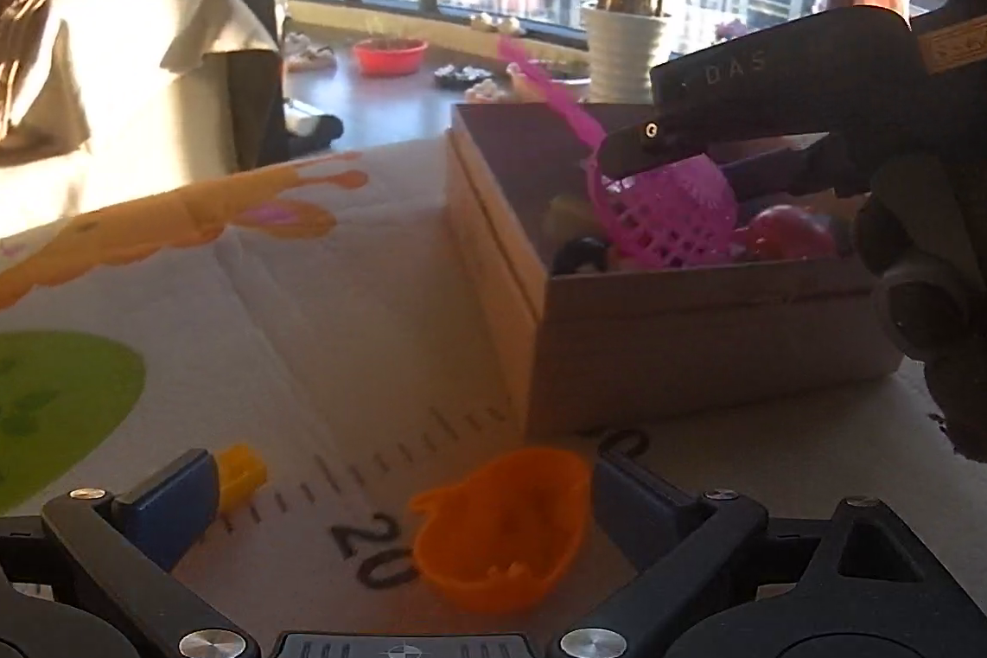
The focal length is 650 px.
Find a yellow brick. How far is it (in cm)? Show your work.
Position in the image: (241, 472)
Opposite edges: (240, 443), (243, 506)
Size in the image = √((243 − 240)² + (506 − 443)²) = 63 px
Physical size ≈ 2.2 cm
Depth = focal length × physical size ÷ size in the image = 650 × 2.2 ÷ 63 = 22.7 cm
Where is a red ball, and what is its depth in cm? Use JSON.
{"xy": [790, 236], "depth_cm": 26.0}
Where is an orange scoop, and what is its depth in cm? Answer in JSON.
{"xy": [500, 539], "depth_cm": 18.6}
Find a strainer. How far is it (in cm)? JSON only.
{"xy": [669, 214], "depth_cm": 24.7}
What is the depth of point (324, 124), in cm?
198.3
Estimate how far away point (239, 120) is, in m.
0.942
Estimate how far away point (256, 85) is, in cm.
90.5
